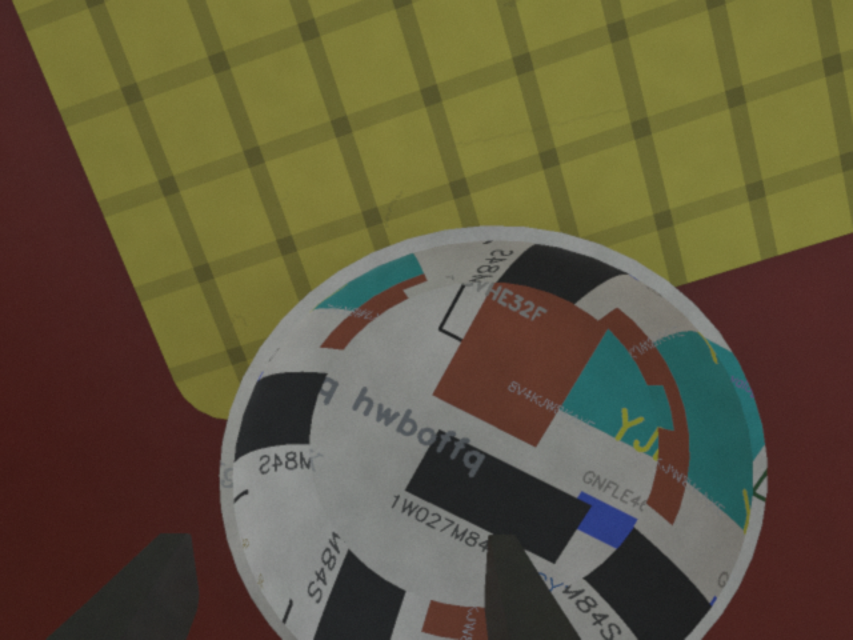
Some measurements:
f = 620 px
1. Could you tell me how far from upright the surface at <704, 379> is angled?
23°
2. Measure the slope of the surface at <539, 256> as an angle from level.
64°
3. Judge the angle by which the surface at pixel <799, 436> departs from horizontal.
0°
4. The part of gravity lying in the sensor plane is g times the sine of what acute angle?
12°
